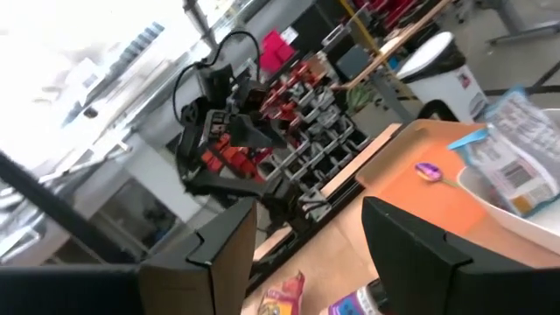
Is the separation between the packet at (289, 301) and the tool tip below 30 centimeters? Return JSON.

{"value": false}

